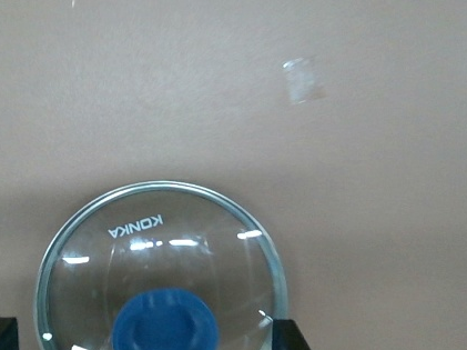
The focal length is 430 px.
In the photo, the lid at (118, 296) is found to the left of the gripper.
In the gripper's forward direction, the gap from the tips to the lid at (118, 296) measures 13.1 cm.
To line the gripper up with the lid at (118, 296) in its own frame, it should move 2.9 cm to the left and 4.1 cm down.
